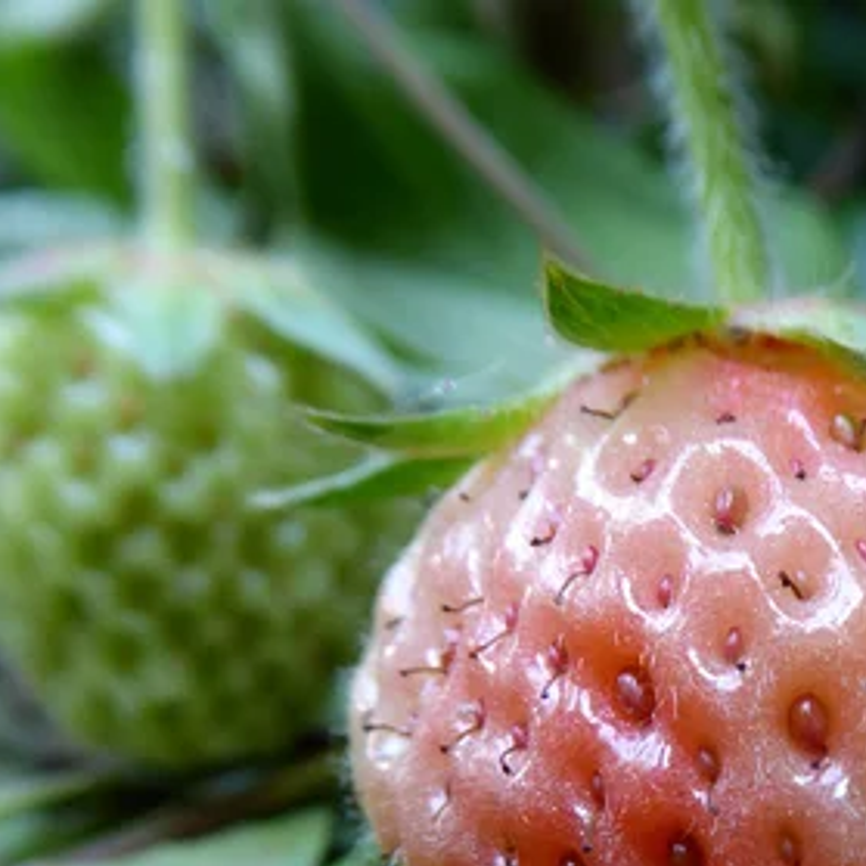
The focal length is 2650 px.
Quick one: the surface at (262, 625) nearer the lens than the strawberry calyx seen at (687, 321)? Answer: no
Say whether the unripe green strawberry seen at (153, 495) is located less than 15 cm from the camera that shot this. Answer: yes
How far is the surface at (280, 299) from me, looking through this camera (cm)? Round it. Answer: 11
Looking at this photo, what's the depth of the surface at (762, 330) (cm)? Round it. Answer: 8
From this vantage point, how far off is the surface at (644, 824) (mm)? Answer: 78
